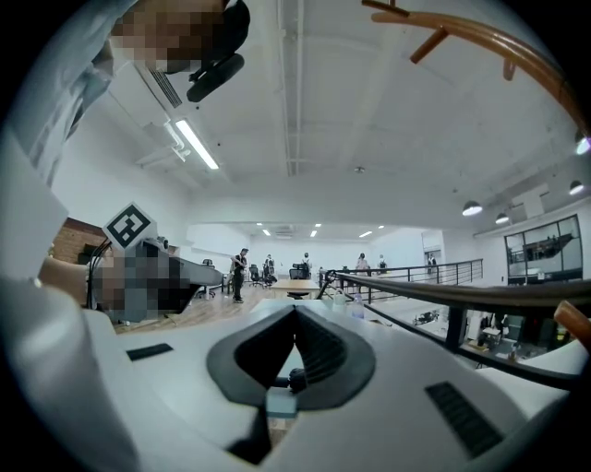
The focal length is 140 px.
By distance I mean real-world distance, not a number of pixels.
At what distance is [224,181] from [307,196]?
2402 millimetres

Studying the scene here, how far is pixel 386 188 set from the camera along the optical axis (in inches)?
136.31

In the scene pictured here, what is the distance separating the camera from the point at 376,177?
3.49m

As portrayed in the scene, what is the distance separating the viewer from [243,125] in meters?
2.10

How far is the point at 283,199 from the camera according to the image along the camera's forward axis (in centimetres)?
344.3

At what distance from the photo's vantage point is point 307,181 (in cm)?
350.6

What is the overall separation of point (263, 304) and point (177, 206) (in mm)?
3754

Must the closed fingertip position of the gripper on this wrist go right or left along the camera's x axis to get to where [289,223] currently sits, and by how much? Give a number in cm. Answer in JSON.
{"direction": "left", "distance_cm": 18.9}

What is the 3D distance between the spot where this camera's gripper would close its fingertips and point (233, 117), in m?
3.01

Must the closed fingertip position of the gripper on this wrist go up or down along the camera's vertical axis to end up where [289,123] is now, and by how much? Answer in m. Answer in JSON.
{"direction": "up", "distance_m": 2.132}

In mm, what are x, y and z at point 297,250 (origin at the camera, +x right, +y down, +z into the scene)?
(20, 550, 5175)

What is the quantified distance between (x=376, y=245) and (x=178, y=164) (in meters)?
6.64

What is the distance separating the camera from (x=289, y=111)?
191.3 cm

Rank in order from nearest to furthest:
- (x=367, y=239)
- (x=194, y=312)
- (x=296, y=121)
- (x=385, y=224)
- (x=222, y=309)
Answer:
(x=296, y=121), (x=194, y=312), (x=222, y=309), (x=385, y=224), (x=367, y=239)

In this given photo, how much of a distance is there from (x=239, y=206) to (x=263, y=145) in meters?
1.64

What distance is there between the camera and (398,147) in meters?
2.50

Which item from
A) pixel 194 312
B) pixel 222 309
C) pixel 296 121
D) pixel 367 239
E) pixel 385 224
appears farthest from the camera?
pixel 367 239

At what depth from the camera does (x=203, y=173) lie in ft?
10.36

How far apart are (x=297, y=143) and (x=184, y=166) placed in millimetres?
2813

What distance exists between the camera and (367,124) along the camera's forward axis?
83.58 inches

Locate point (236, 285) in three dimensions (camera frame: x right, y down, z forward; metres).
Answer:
(-1.814, 1.494, 3.847)

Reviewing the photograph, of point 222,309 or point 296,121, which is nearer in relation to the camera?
point 296,121

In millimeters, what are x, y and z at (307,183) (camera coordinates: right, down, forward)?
(280, -1360, 3497)

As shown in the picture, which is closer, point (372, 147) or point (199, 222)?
point (372, 147)

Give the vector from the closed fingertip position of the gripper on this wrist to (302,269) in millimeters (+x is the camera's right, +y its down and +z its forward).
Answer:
(156, 932, 3835)

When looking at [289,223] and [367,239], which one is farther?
[367,239]

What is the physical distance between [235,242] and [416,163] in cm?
680.5
